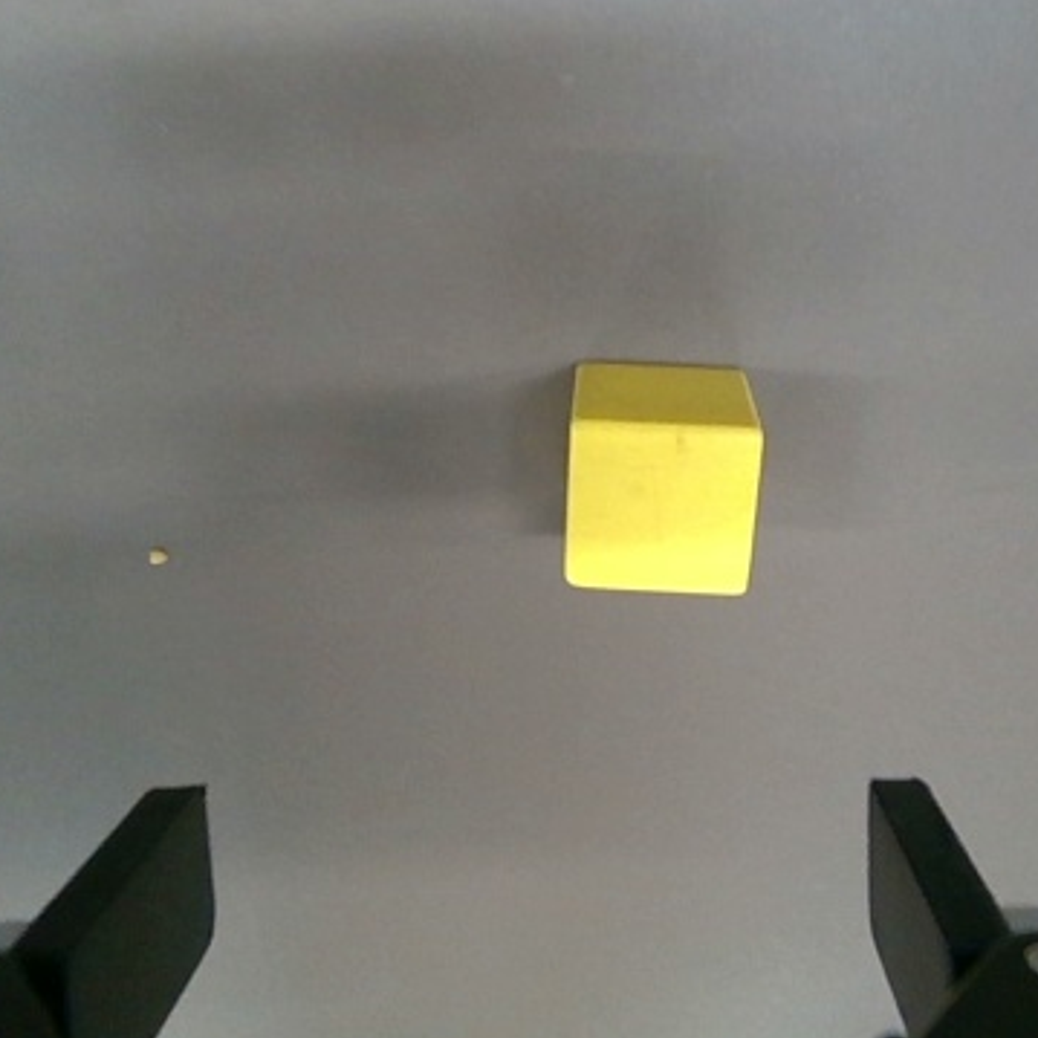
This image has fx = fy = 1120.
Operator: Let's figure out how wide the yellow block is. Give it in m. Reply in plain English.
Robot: Width-wise, the yellow block comes in at 0.047 m.
